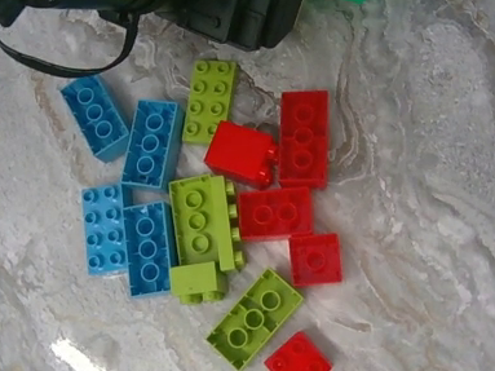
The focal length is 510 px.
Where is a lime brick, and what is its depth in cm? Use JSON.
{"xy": [198, 283], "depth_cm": 32.8}
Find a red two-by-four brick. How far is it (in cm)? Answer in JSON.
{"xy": [296, 365], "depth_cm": 32.1}
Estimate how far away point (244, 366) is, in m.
0.33
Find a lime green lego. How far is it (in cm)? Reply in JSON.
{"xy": [270, 300], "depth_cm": 33.6}
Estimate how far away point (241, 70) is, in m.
0.38
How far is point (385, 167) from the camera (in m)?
0.35
